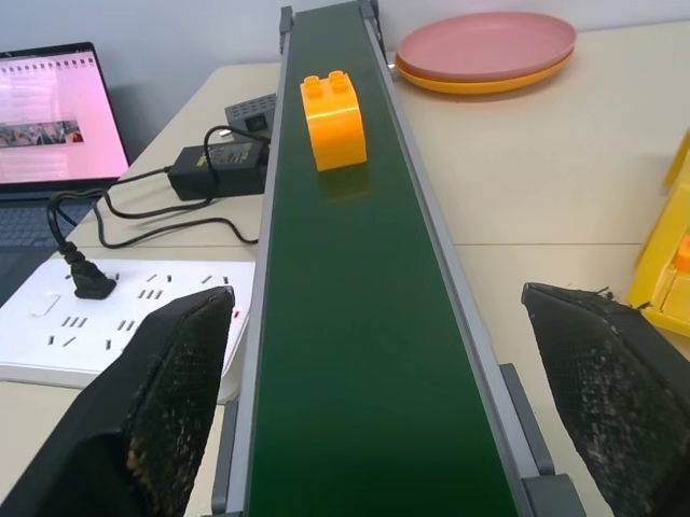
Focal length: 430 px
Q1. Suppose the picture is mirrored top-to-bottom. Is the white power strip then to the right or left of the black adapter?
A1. left

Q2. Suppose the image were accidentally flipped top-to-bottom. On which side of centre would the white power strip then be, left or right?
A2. left

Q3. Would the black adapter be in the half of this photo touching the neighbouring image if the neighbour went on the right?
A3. no

